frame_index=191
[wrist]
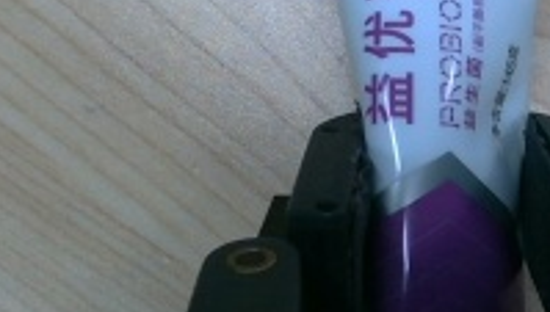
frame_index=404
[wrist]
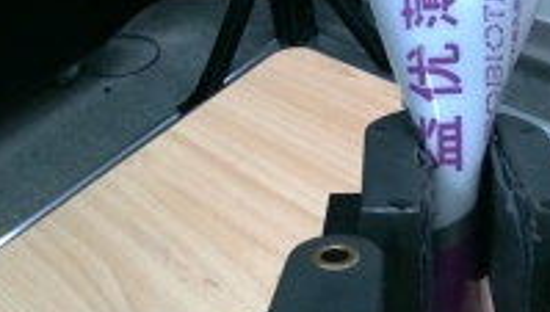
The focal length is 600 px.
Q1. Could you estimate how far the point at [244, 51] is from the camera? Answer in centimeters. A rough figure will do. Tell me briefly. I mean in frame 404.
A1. The point at [244, 51] sits about 169 centimeters away.

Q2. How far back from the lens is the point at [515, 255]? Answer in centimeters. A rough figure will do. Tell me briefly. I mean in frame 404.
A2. Around 8 centimeters.

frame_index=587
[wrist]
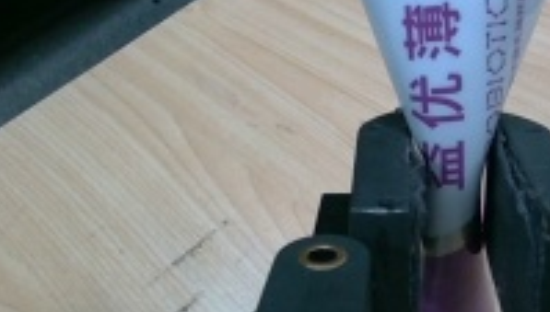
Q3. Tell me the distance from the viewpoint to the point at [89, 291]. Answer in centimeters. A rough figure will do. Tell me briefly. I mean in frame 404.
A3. 38 centimeters or so.

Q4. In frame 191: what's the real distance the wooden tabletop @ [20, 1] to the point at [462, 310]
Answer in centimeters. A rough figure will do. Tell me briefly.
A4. Approximately 10 centimeters.

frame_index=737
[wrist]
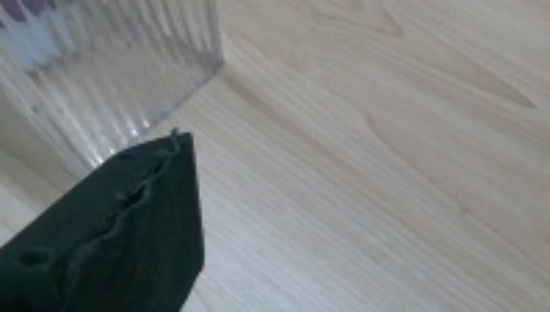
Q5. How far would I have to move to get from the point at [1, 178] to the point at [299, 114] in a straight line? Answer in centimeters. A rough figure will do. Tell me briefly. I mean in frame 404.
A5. Around 116 centimeters.

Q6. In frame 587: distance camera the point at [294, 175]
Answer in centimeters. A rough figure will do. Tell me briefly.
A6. About 28 centimeters from the camera.

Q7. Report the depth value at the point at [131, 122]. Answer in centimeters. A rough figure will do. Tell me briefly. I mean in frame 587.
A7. Depth: 33 centimeters.

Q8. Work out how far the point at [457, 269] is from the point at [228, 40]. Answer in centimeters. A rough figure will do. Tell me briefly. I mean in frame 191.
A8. Just about 7 centimeters.

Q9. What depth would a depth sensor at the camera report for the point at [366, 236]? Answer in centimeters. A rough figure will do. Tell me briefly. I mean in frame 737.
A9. 23 centimeters or so.

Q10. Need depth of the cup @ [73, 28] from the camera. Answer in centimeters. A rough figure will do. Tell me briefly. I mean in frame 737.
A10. 20 centimeters or so.

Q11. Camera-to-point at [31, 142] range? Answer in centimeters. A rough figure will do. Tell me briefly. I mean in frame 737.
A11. Maybe 27 centimeters.

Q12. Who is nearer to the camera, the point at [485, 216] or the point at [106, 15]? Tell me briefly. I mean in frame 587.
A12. The point at [485, 216] is closer to the camera.

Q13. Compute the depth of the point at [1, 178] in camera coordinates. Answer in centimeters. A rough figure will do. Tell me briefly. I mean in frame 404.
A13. About 145 centimeters from the camera.

